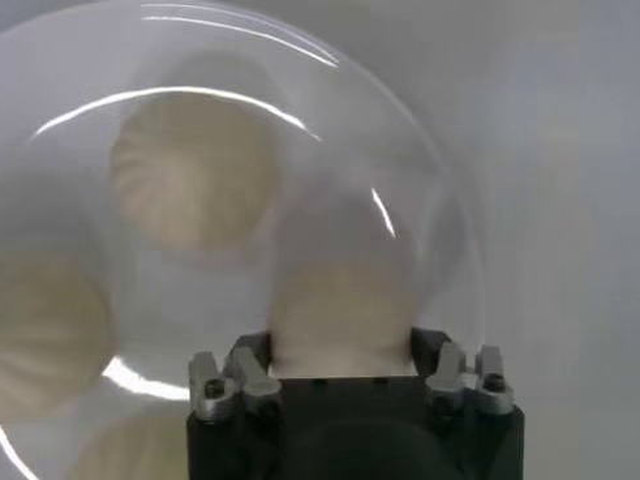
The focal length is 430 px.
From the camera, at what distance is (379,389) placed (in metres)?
0.155

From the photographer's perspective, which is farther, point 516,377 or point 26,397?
point 516,377

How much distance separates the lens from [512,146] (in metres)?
0.259

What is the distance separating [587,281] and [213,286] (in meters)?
0.225

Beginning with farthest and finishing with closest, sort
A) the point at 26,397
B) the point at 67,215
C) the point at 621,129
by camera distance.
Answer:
the point at 621,129 > the point at 67,215 > the point at 26,397

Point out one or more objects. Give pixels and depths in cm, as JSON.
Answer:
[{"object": "cream-white pleated bun", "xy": [342, 294], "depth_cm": 23.2}]

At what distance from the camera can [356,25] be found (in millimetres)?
255

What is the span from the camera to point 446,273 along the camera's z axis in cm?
23.9

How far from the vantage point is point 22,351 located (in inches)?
7.76

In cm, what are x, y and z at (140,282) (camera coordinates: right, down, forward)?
(-9.6, 2.3, 23.3)

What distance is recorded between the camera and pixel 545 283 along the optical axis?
256mm

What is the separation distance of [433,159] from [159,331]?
17.6 centimetres

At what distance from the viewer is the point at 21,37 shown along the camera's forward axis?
0.211 m

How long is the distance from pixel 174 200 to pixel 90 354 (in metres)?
0.087

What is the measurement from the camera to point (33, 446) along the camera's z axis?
0.731 feet

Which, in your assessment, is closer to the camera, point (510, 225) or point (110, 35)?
point (110, 35)

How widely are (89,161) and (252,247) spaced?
0.096 m

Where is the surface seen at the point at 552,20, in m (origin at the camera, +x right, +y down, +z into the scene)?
(0.146, -0.138, 0.267)
